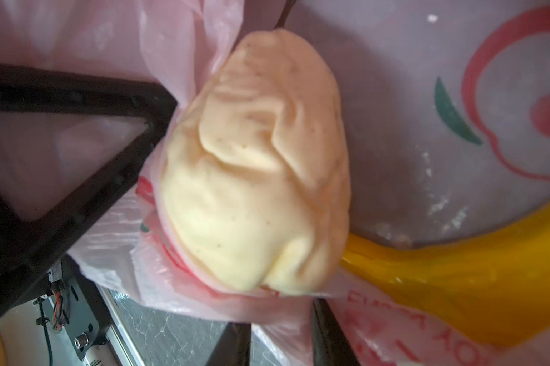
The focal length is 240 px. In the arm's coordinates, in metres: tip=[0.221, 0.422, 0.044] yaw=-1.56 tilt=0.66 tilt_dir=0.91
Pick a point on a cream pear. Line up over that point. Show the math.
Cream pear: at (258, 174)
Where the gripper would land: (302, 282)
Error right in the picture ≈ 0.011 m, after correcting for the viewing angle (in raw pixels, the point is left of the landing spot)
Error up in the picture ≈ 0.053 m
Picture right, in the arm's axes = (cos(yaw), sin(yaw)) = (cos(-1.56), sin(-1.56)) = (0.011, -1.000)
Picture up, in the arm's axes = (-sin(yaw), cos(yaw)) = (1.000, 0.011)
Move = error right × picture right + error up × picture up = 0.011 × (0.011, -1.000) + 0.053 × (1.000, 0.011) = (0.053, -0.010) m
Target = tip + move = (0.221, 0.422) + (0.053, -0.010) = (0.274, 0.412) m
Distance to move = √(0.053² + (-0.010)²) = 0.054 m
Lined up already (within 0.02 m)? 0.054 ≥ 0.02, so no
